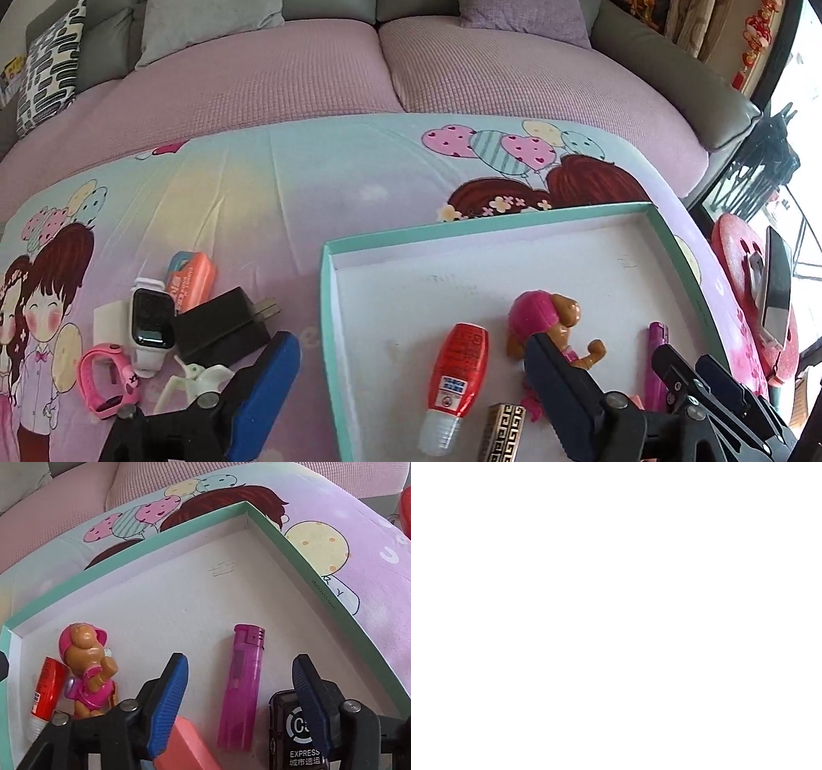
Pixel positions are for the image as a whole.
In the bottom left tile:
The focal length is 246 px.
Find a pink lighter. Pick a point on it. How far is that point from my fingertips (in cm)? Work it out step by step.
Where the fingertips would meet: pixel (239, 662), depth ≈ 12.9 cm
Pink lighter: pixel (239, 692), depth ≈ 13.7 cm
Ahead = object depth − fingertip depth = 13.7 − 12.9 = 0.8 cm
Right of the fingertips ≈ 0.0 cm
Down from the fingertips ≈ 2.1 cm
Distance = √(ahead² + right² + down²) = √(0.8² + 0.0² + 2.1²) = 2.2 cm
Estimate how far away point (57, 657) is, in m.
0.173
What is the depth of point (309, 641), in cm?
15.8
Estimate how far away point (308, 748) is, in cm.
9.7
